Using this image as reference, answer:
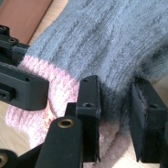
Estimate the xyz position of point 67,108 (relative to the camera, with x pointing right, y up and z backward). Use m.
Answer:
(-0.007, -0.011, -0.088)

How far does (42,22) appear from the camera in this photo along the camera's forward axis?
361mm

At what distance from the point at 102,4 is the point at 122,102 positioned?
6.3 centimetres

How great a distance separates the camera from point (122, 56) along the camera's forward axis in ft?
0.30

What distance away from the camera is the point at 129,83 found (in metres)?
0.09

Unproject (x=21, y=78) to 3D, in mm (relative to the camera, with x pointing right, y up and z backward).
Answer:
(-37, 3, -121)

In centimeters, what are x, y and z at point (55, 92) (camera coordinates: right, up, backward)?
(-1.6, -0.5, -11.5)

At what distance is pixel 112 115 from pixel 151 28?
0.143ft

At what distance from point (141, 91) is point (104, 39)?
0.132 ft

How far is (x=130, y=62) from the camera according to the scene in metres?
0.09

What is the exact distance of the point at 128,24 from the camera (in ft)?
0.32

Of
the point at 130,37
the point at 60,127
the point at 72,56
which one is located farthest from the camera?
the point at 72,56

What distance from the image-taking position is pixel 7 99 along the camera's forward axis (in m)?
0.13

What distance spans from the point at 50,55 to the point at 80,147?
71 millimetres

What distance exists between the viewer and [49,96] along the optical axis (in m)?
0.12

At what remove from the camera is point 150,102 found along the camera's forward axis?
0.07m

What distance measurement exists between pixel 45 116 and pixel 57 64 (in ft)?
0.11

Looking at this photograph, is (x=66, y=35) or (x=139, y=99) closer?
(x=139, y=99)

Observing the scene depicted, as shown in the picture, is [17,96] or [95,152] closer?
[95,152]

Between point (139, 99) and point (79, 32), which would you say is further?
point (79, 32)

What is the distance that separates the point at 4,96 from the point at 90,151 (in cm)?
7.9

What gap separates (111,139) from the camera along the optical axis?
0.10m

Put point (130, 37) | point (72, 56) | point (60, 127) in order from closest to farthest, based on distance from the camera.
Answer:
point (60, 127) < point (130, 37) < point (72, 56)
